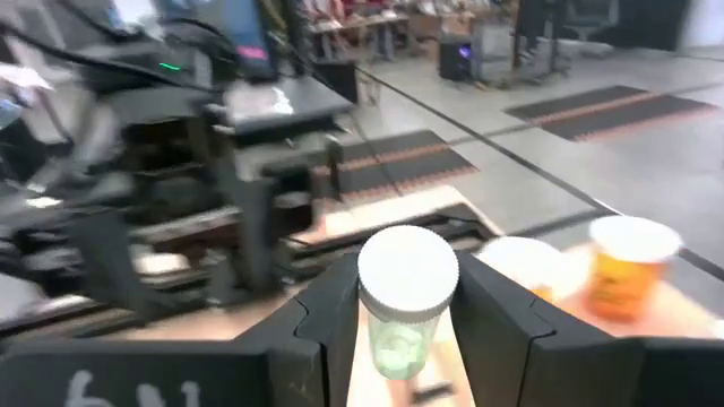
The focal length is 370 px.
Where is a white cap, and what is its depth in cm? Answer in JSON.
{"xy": [408, 259], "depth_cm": 9.6}
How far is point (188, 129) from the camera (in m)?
0.23
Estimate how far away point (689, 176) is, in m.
2.23
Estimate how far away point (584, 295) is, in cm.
28.3
